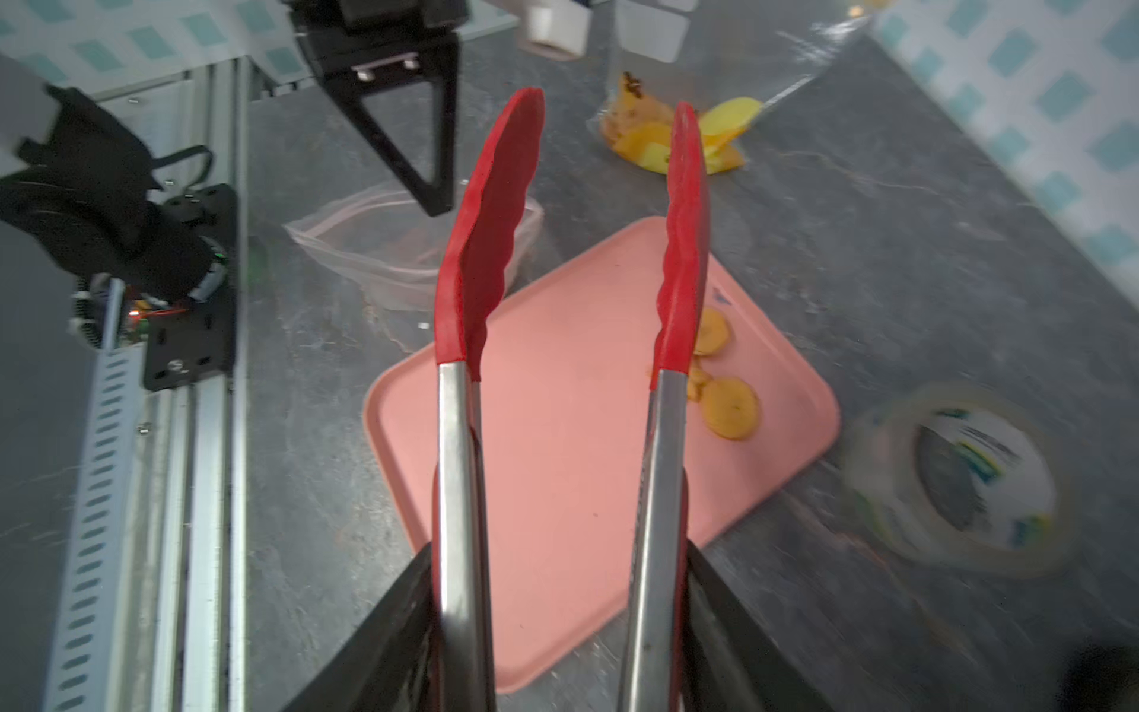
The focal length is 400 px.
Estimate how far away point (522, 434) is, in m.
0.301
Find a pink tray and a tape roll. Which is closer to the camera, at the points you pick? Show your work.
Pink tray: pixel (567, 357), depth ≈ 32.2 cm
Tape roll: pixel (955, 476), depth ≈ 27.6 cm
Compare the depths: 27.6 < 32.2
Answer: tape roll
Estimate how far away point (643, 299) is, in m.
0.338
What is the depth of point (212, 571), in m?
0.281
